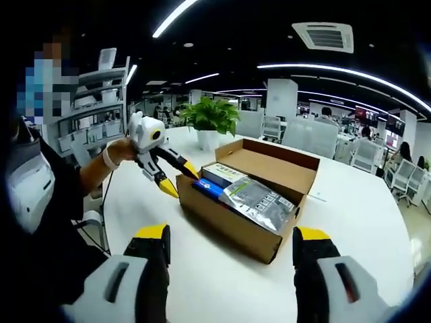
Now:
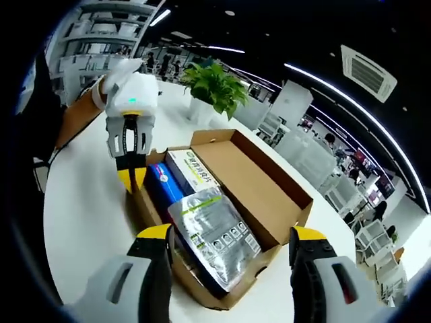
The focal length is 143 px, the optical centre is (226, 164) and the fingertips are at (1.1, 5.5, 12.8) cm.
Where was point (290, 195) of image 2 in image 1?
[303, 165]
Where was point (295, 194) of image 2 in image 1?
[306, 163]
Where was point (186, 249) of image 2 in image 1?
[239, 214]
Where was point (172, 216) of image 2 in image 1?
[223, 200]
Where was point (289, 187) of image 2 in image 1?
[299, 160]
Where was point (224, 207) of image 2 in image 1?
[255, 186]
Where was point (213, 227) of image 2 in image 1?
[252, 198]
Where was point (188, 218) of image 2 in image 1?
[233, 197]
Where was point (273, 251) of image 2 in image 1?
[302, 200]
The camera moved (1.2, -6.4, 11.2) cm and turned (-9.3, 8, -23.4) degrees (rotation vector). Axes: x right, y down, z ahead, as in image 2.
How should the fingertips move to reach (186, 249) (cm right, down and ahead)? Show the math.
Match in image 1: (239, 214)
Lens distortion: too large to triangulate
Depth ≈ 18.9 cm
Right of the camera ≈ -6.3 cm
Down from the camera ≈ 13.4 cm
From the fingertips = (right, down, depth) - fingertips = (-6.3, 13.4, 18.9) - (1.1, 5.5, 12.8) = (-7.4, 7.9, 6.1) cm
Between the fingers? no
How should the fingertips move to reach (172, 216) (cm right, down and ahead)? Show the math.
Match in image 1: (223, 200)
Lens distortion: too large to triangulate
Depth ≈ 19.3 cm
Right of the camera ≈ -8.0 cm
Down from the camera ≈ 7.8 cm
From the fingertips = (right, down, depth) - fingertips = (-8.0, 7.8, 19.3) - (1.1, 5.5, 12.8) = (-9.1, 2.3, 6.5) cm
Between the fingers? no
